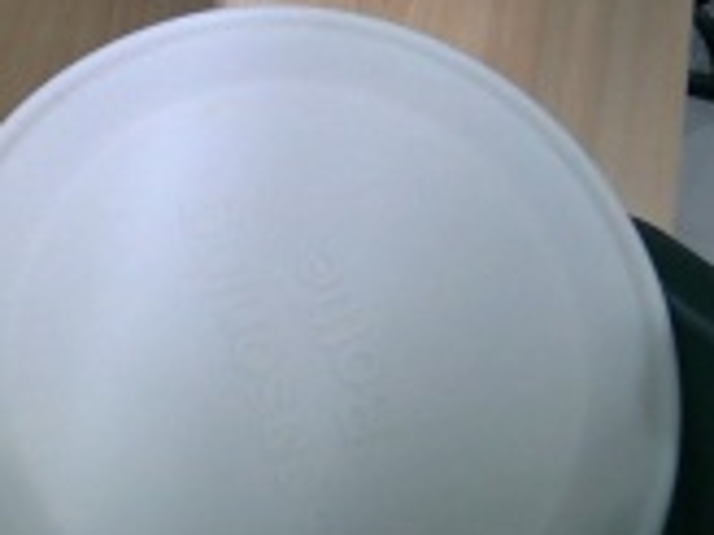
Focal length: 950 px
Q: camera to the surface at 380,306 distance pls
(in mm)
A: 82mm or so.
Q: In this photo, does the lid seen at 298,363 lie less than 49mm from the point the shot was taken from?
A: no
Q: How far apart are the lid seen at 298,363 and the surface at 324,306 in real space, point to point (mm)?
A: Close to 5mm.
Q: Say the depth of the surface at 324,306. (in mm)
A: Somewhere near 81mm.
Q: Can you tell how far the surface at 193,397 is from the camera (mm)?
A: 78mm.
